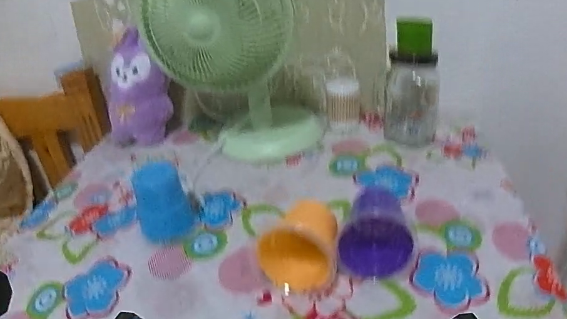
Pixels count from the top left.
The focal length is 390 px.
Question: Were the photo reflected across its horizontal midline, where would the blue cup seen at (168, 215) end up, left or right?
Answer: Left

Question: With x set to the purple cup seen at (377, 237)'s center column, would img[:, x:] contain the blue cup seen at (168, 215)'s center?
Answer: No

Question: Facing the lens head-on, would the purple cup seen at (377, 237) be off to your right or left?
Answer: Left

